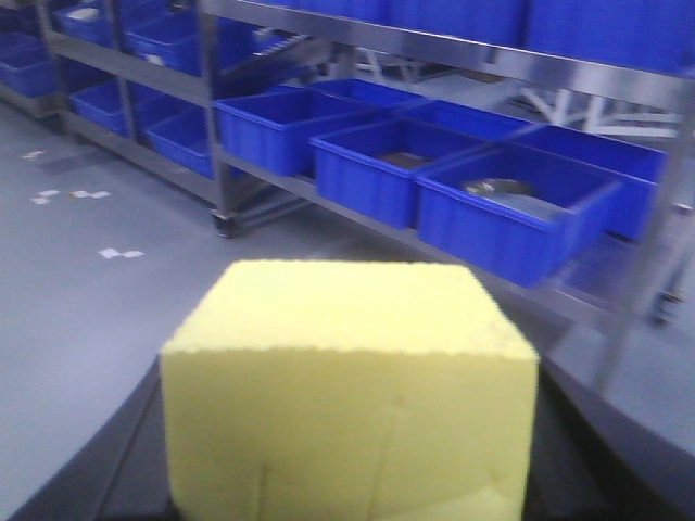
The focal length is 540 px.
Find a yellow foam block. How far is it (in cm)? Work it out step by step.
Location: (350, 375)
Endpoints: (163, 390), (535, 390)
Size in pixels = 535 - 163 = 372 px
Real size ≈ 5.5 cm
Depth = focal length * real size / size in pixels = 540 * 5.5 / 372 = 8.0 cm
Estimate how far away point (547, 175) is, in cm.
152.5
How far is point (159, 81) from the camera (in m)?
2.094
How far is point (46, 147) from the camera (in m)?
3.062
